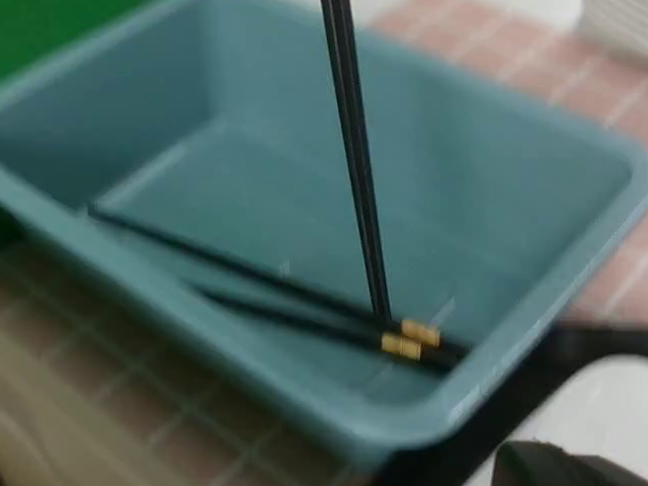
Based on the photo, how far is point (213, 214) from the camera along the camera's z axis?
54.3 centimetres

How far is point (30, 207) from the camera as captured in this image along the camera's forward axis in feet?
1.359

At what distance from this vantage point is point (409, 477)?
41.4 cm

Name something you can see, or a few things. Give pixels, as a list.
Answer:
- black chopsticks [349, 132]

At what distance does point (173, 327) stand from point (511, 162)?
20.9 cm

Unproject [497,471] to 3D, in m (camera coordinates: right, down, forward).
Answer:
(0.021, 0.027, 0.112)

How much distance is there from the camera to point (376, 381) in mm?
461

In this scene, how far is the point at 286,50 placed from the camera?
0.550m

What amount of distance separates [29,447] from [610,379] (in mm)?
269

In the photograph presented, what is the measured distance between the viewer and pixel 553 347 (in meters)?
0.470

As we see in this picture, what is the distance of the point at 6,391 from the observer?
34.4cm

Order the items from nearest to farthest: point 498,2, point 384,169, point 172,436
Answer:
point 172,436 < point 384,169 < point 498,2

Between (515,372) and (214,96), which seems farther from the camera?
(214,96)

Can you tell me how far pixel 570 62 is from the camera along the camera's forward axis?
68.6 centimetres

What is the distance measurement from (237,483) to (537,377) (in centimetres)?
15.6

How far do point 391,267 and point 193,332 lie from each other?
0.172 metres

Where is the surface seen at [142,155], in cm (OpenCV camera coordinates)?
(-11.3, -5.5, 56.2)

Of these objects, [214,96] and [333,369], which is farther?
[214,96]
